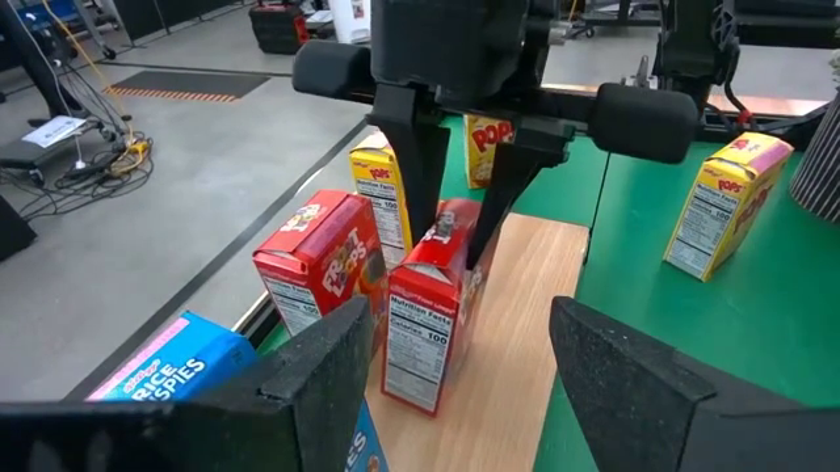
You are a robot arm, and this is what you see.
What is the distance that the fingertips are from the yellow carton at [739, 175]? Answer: About 34.5 centimeters
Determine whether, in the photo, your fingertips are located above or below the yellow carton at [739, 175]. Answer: Below
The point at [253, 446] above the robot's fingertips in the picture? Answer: No
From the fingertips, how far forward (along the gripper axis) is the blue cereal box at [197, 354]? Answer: About 6.5 centimeters
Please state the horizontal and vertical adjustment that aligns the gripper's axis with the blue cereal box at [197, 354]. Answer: Left by 11.3 centimeters / down by 5.9 centimeters
